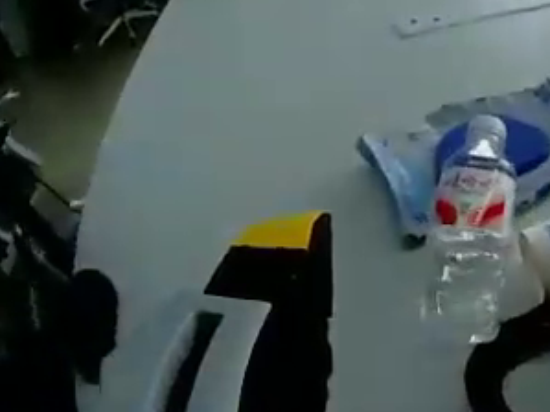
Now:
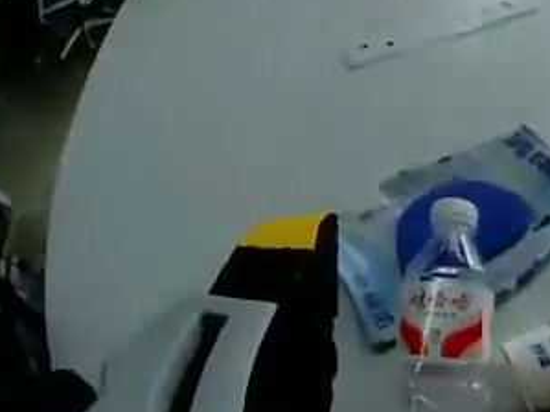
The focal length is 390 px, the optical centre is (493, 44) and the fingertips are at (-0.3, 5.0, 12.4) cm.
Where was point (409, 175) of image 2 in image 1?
[450, 109]
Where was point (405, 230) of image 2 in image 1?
[443, 149]
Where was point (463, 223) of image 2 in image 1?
[494, 134]
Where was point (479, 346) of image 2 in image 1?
[500, 221]
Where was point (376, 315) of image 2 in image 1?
[412, 213]
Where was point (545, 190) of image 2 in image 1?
out of view
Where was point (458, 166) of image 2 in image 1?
[492, 106]
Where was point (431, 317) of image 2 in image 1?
[462, 194]
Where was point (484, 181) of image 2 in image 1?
[513, 118]
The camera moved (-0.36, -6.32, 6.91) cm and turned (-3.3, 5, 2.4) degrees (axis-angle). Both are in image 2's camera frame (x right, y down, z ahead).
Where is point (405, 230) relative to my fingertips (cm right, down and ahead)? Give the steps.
Same point in image 1: (443, 149)
Lens distortion: too large to triangulate
Depth ~ 26.4 cm
Right of the camera ~ -6.6 cm
Down from the camera ~ 14.0 cm
Offset = (right, down, depth) - fingertips = (-6.6, 14.0, 26.4) - (-0.3, 5.0, 12.4) = (-6.3, 9.0, 14.0) cm
If I closed now, would that point be between the fingertips? no
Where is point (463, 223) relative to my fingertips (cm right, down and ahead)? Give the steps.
Same point in image 1: (494, 134)
Lens distortion: too large to triangulate
Depth ~ 23.6 cm
Right of the camera ~ -1.9 cm
Down from the camera ~ 11.8 cm
Offset = (right, down, depth) - fingertips = (-1.9, 11.8, 23.6) - (-0.3, 5.0, 12.4) = (-1.6, 6.8, 11.2) cm
If I closed now, would that point be between the fingertips? no
